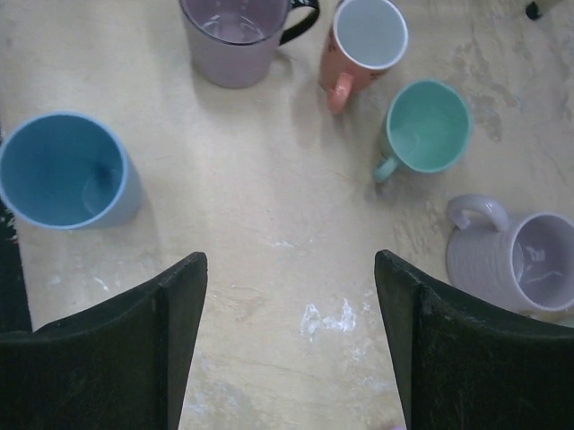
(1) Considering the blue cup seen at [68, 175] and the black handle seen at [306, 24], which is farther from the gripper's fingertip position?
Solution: the black handle
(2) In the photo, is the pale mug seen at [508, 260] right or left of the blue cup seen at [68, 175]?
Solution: right
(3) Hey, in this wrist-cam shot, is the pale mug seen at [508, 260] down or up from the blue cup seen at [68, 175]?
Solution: down
